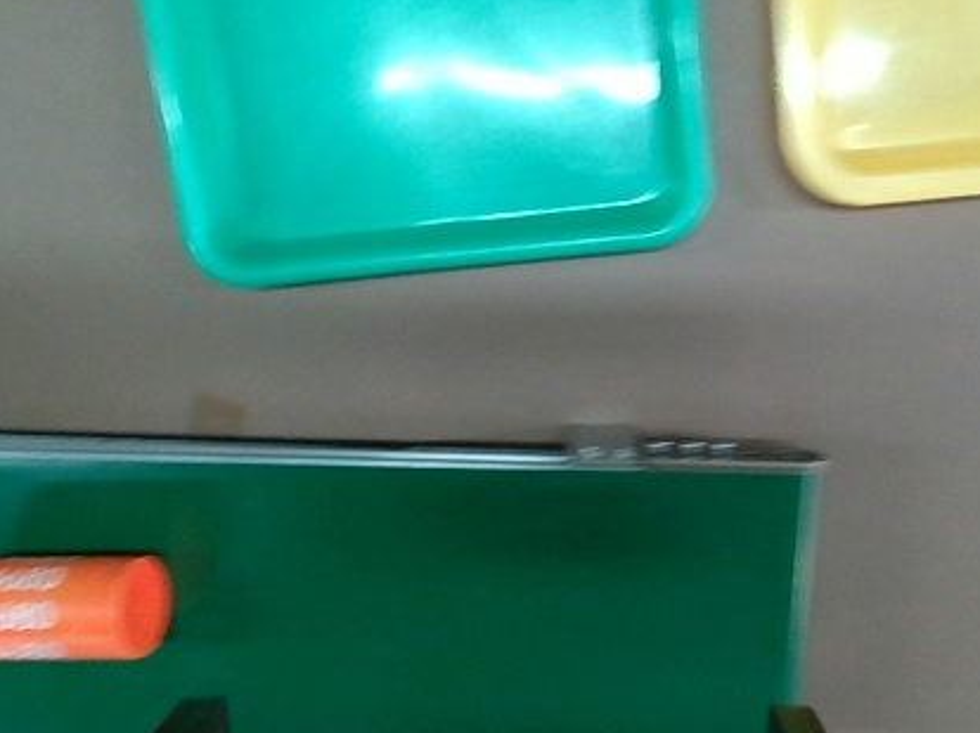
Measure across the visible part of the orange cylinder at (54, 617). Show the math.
True size ~ 4.3 cm
Edges: (53, 559), (55, 658)
Size in the image = sqrt((55 - 53)**2 + (658 - 559)**2) = 99 px
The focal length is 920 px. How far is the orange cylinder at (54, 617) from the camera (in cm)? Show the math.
Depth = focal length * true size / size in the image = 920 * 4.3 / 99 = 40.0 cm
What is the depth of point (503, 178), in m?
0.448
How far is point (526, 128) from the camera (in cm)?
44.3
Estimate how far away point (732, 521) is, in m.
0.418
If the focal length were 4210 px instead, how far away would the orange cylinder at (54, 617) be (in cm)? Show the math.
Depth = focal length * true size / size in the image = 4210 * 4.3 / 99 = 182.9 cm
